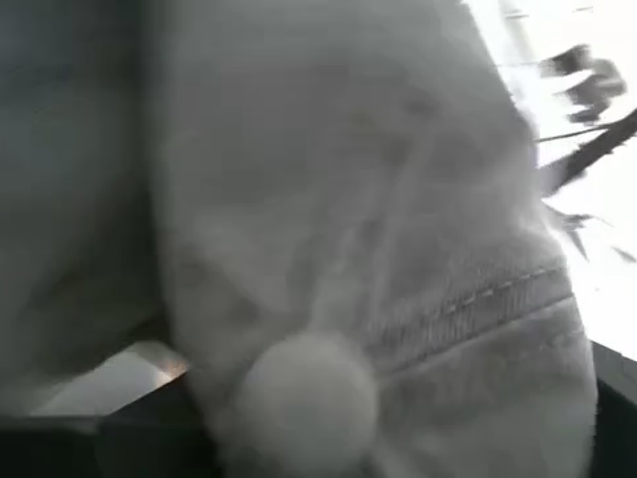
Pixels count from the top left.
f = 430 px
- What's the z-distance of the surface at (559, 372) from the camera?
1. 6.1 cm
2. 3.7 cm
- 1. 6.1 cm
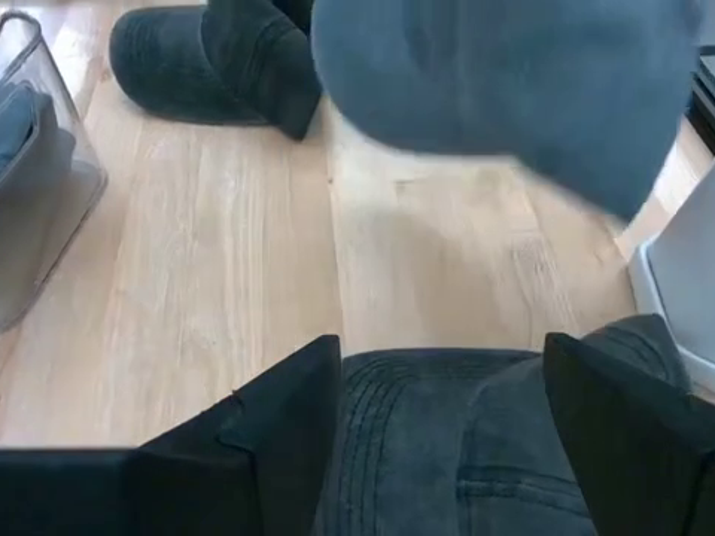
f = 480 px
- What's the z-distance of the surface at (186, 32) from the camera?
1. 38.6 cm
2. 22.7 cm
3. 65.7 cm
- 1. 38.6 cm
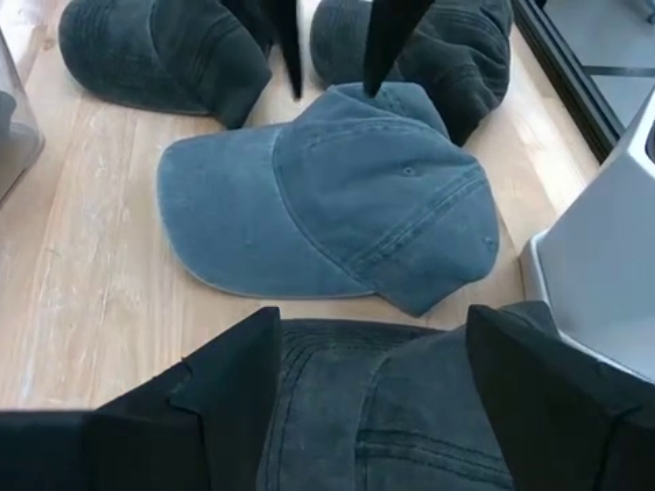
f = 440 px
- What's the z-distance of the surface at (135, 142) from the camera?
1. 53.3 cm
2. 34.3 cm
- 2. 34.3 cm
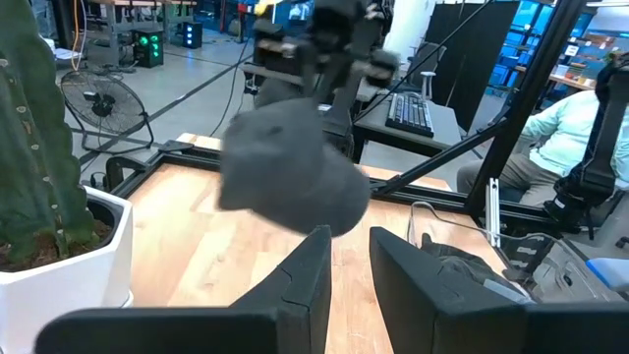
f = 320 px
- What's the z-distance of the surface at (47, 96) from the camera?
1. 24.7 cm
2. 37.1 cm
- 1. 24.7 cm
